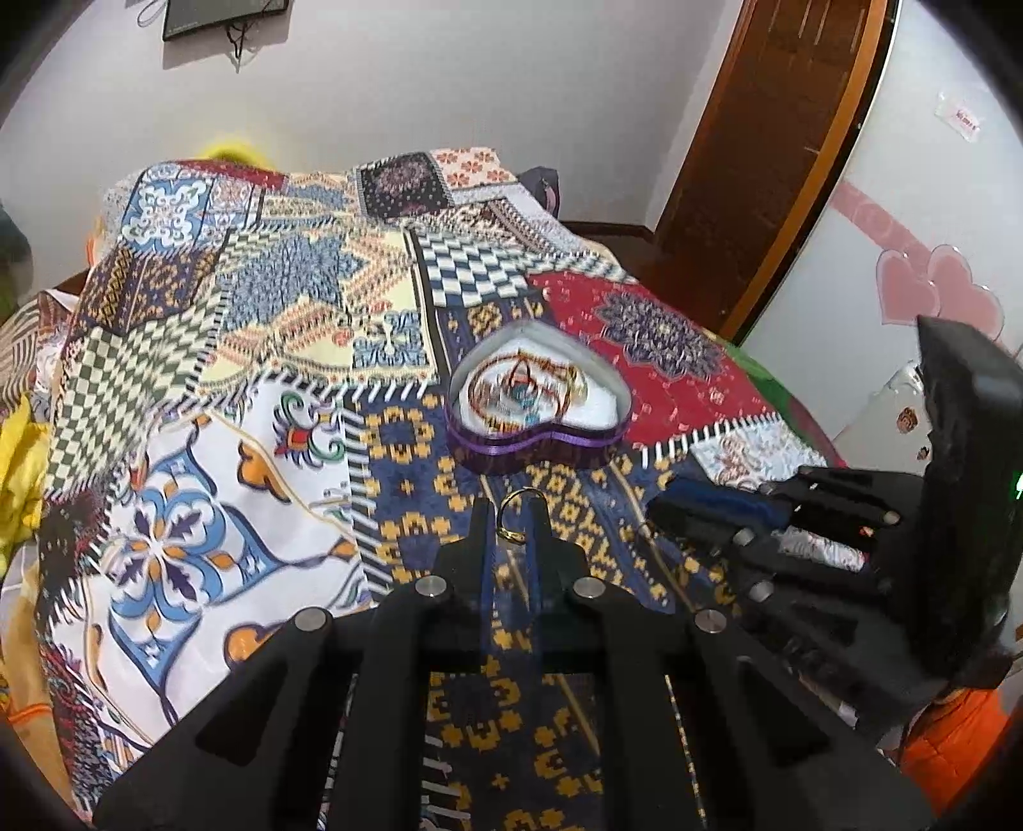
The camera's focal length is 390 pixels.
Question: Check whether the width of the purple heart-shaped box @ [562, 442] is under 5 centimeters.
Answer: nope

Question: Figure out whether the patchwork bedspread @ [250, 459] or the purple heart-shaped box @ [562, 442] is nearer the camera.
Answer: patchwork bedspread

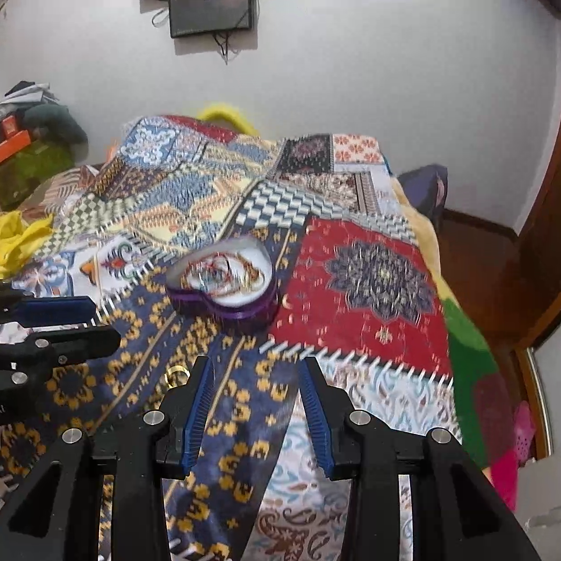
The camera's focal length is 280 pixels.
Question: Check whether the width of the purple heart-shaped jewelry box @ [242, 313] is under 13 centimeters.
Answer: yep

